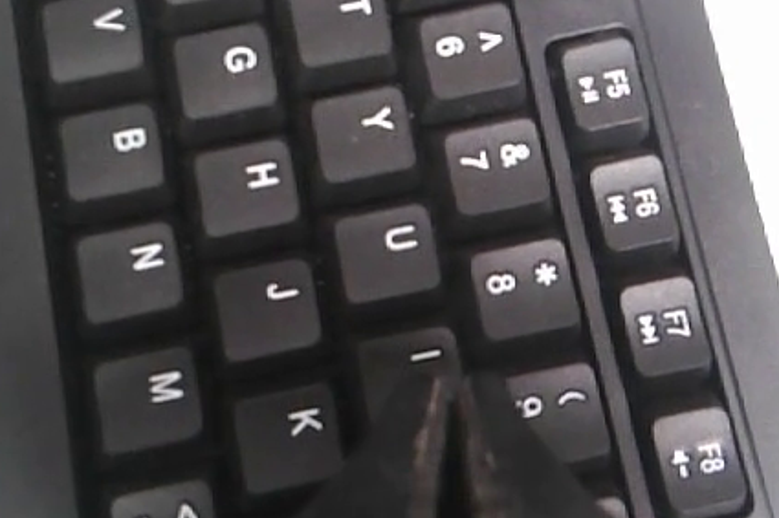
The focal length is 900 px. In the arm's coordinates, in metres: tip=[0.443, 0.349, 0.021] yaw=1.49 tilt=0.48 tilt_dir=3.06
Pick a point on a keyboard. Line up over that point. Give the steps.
Keyboard: at (252, 125)
Where the gripper would land: (449, 475)
Offset right in the picture: about -0.031 m
Offset up in the picture: about 0.052 m
Picture right, in the arm's axes = (cos(yaw), sin(yaw)) = (cos(1.49), sin(1.49)) = (0.081, 0.997)
Picture up, in the arm's axes = (-sin(yaw), cos(yaw)) = (-0.997, 0.081)
Move = offset right * picture right + offset up * picture up = -0.031 * (0.081, 0.997) + 0.052 * (-0.997, 0.081) = (-0.054, -0.027) m
New position = tip + move = (0.443, 0.349) + (-0.054, -0.027) = (0.389, 0.322) m
Distance to move = sqrt((-0.054)^2 + (-0.027)^2) = 0.060 m
Lined up already (within 0.02 m)? 0.060 >= 0.02, so no
